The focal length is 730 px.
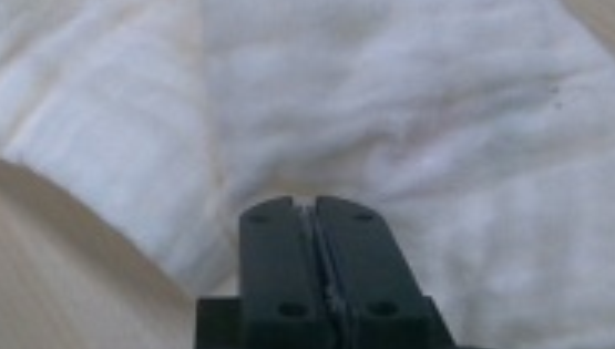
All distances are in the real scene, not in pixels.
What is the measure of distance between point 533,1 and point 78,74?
7.6 centimetres

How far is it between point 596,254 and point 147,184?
62mm

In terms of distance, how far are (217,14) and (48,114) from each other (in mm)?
34

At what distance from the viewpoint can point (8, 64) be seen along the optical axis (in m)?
0.124

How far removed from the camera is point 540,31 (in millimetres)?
114

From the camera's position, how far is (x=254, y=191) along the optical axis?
10.4 cm

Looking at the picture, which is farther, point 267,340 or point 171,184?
point 171,184

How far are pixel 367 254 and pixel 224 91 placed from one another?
0.136 ft

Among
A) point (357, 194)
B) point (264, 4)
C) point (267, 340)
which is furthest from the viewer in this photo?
point (264, 4)

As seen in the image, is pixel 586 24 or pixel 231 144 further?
pixel 586 24

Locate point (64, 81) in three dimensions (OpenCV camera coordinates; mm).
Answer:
(-41, -16, 121)

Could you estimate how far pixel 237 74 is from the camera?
11.6 centimetres

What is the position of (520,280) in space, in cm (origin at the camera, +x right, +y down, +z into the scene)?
(2.7, 1.4, 9.5)

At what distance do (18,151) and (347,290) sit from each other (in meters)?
0.068

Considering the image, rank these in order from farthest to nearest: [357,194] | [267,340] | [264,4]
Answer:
1. [264,4]
2. [357,194]
3. [267,340]

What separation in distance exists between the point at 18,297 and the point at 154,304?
0.086ft

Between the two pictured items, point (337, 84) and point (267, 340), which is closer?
point (267, 340)

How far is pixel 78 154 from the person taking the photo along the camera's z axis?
0.111 m

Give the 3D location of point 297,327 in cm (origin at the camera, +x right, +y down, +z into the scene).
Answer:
(-0.1, 1.6, 7.4)

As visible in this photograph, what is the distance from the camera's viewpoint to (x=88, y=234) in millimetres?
116

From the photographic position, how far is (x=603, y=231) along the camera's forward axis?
9.6 cm

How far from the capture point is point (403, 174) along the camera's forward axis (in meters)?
0.104

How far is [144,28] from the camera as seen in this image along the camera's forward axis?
129 mm
